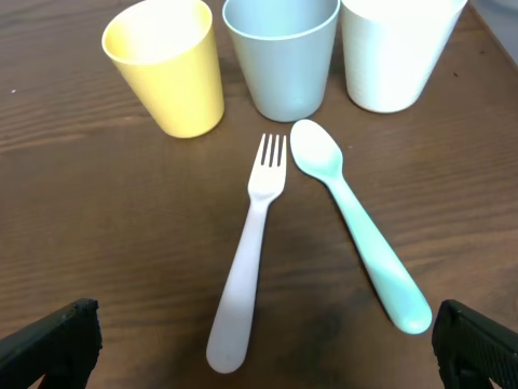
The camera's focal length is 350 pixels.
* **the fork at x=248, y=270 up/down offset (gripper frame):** Down 6 cm.
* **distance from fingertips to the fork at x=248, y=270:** 12 cm.
